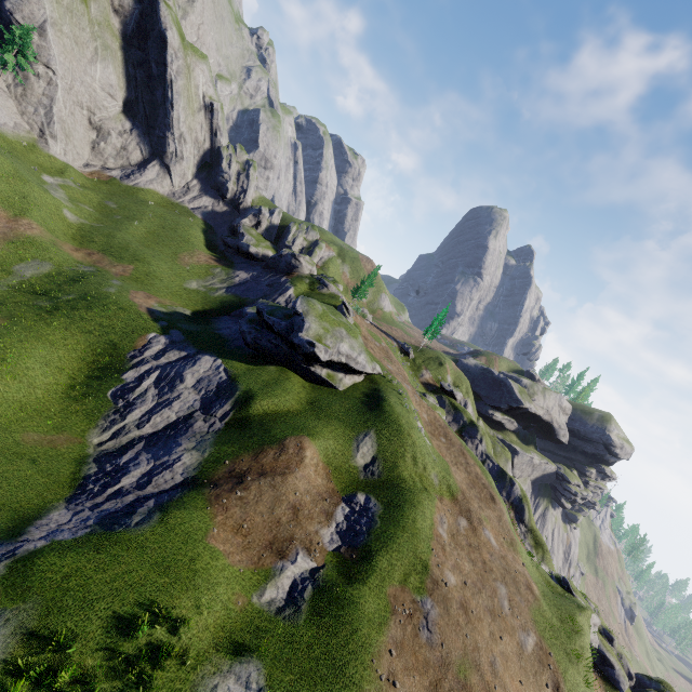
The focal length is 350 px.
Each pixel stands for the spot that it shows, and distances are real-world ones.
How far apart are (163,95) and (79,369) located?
2278 inches

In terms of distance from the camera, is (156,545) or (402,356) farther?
(402,356)

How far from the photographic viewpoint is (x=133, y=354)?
108 ft

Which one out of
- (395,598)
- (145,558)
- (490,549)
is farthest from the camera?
(490,549)

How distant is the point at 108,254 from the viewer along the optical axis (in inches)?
1781

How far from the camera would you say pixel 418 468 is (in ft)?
101

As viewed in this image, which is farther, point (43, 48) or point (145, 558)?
point (43, 48)

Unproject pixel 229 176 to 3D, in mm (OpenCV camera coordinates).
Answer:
(-22760, -33134, 67750)

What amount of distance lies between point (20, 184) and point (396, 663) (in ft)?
195

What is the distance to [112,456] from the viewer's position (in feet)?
79.5

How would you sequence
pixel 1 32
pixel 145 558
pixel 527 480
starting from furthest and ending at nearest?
1. pixel 527 480
2. pixel 1 32
3. pixel 145 558

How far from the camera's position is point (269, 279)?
55.0 m

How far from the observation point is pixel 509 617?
74.2 ft

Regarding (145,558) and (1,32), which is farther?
(1,32)

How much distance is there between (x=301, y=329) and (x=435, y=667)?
85.4ft

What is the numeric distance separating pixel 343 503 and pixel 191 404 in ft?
49.6

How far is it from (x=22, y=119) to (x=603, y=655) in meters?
97.6

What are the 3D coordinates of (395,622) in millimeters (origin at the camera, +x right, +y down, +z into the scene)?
(2595, 14571, 18250)

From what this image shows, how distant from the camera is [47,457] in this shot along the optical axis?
2234 centimetres

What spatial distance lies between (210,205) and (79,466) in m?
57.7

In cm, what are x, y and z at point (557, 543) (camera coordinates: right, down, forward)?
(4613, 4306, 7550)

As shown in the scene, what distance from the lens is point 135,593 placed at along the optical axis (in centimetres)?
1460

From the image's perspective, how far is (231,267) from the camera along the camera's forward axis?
189ft
